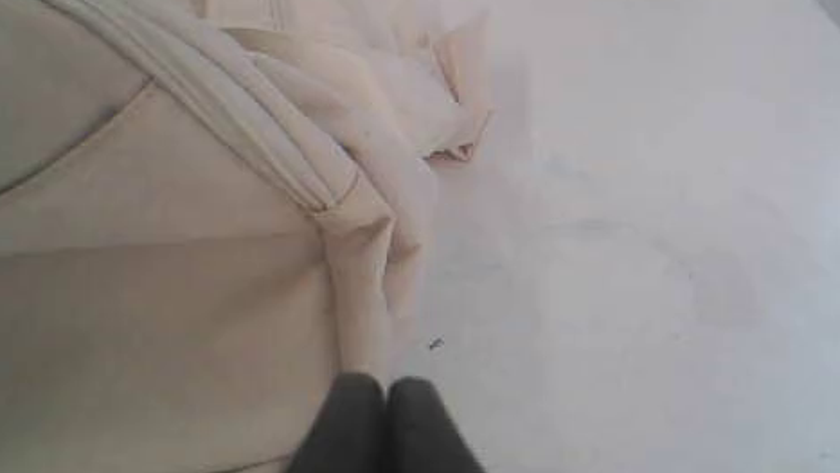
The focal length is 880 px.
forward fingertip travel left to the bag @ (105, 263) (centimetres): 13.3
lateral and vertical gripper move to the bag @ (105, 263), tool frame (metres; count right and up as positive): [-0.078, -0.031]
